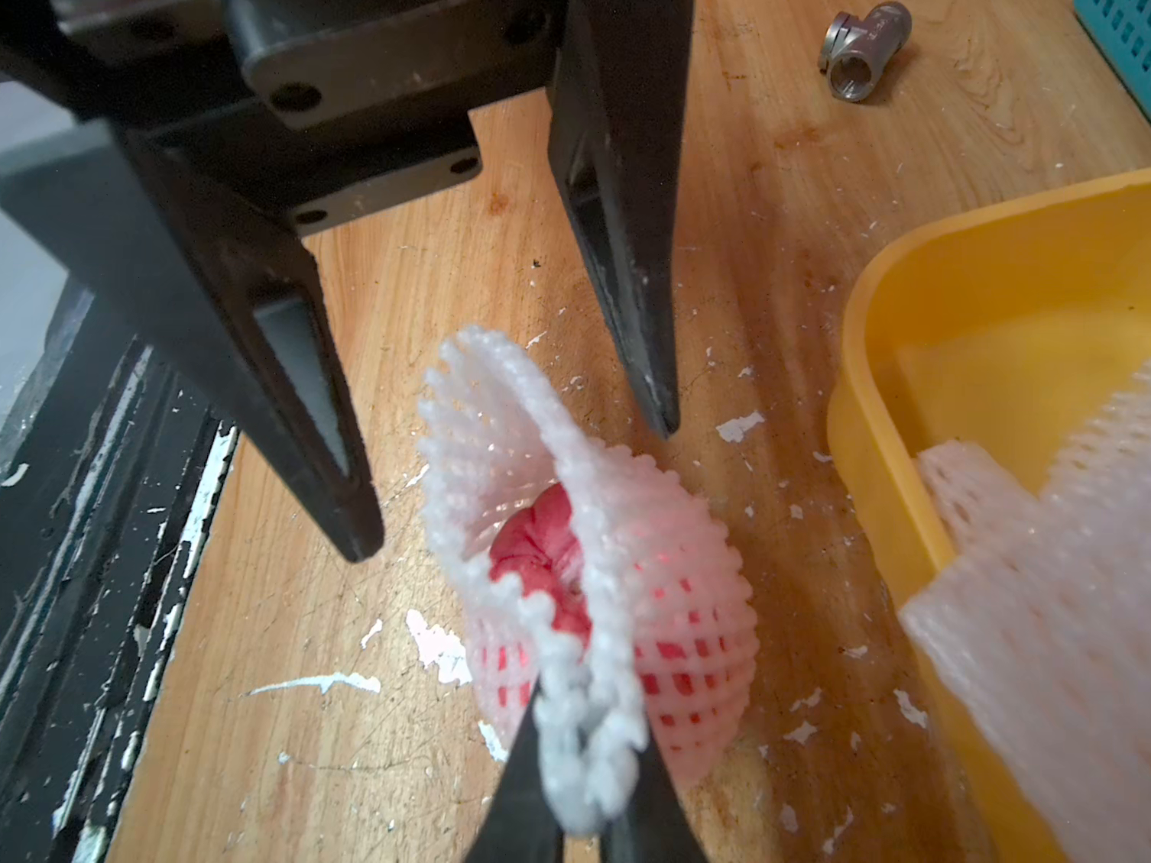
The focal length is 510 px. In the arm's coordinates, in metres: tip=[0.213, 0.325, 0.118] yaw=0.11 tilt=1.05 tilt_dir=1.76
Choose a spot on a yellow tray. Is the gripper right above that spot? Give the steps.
Yellow tray: pixel (1009, 311)
Where the gripper would land: (587, 686)
Gap right in the picture ≈ 0.170 m
Gap up in the picture ≈ 0.139 m
Picture right, in the arm's axes = (cos(yaw), sin(yaw)) = (cos(0.11), sin(0.11)) = (0.994, 0.110)
Picture up, in the arm's axes = (-sin(yaw), cos(yaw)) = (-0.110, 0.994)
Move = gap right × picture right + gap up × picture up = 0.170 × (0.994, 0.110) + 0.139 × (-0.110, 0.994) = (0.154, 0.157) m
Target = tip + move = (0.213, 0.325) + (0.154, 0.157) = (0.367, 0.482) m
Length of the move = √(0.154² + 0.157²) = 0.220 m
Lined up (within 0.02 m)? 0.220 ≥ 0.02, so no
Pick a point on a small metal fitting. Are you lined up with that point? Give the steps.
Small metal fitting: pixel (862, 43)
Where the gripper would land: (587, 686)
Gap right in the picture ≈ 0.155 m
Gap up in the picture ≈ 0.324 m
Picture right, in the arm's axes = (cos(yaw), sin(yaw)) = (cos(0.11), sin(0.11)) = (0.994, 0.110)
Picture up, in the arm's axes = (-sin(yaw), cos(yaw)) = (-0.110, 0.994)
Move = gap right × picture right + gap up × picture up = 0.155 × (0.994, 0.110) + 0.324 × (-0.110, 0.994) = (0.118, 0.339) m
Target = tip + move = (0.213, 0.325) + (0.118, 0.339) = (0.331, 0.664) m
Length of the move = √(0.118² + 0.339²) = 0.359 m
Lined up (within 0.02 m)? 0.359 ≥ 0.02, so no
